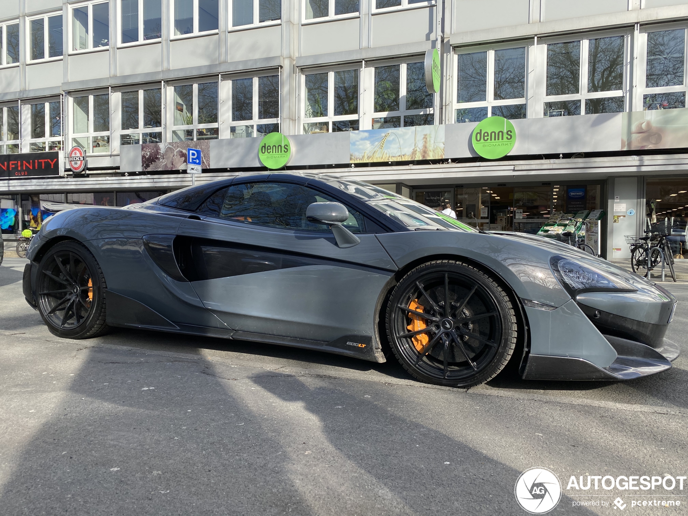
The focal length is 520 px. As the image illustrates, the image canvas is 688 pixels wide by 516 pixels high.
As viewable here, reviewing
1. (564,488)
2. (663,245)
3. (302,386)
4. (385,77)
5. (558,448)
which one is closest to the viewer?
(564,488)

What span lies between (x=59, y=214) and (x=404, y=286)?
2857 millimetres

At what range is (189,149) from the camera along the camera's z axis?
11.9 m

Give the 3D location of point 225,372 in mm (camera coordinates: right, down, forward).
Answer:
(-700, 680, 3078)

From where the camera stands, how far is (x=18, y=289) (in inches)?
269

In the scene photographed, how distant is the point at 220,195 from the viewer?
357cm

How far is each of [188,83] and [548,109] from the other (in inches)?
475

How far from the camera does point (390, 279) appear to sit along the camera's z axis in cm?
290

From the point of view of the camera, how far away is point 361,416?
2.39 metres

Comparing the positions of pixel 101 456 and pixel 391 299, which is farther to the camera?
pixel 391 299

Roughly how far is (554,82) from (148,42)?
552 inches

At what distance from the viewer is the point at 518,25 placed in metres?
14.5

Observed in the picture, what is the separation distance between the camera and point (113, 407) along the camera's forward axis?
97.0 inches

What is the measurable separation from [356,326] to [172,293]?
1310 mm

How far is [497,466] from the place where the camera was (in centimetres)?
191

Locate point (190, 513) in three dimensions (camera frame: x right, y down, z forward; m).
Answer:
(-0.46, 0.77, 1.57)

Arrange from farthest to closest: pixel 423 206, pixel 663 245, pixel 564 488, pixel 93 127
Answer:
pixel 93 127 > pixel 663 245 > pixel 423 206 > pixel 564 488

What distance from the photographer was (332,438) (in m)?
2.14

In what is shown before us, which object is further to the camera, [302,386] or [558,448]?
[302,386]

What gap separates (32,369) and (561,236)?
1211cm

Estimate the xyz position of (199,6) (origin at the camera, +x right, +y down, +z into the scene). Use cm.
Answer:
(-509, -886, 1828)

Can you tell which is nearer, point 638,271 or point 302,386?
point 302,386

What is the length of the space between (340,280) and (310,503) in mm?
1490
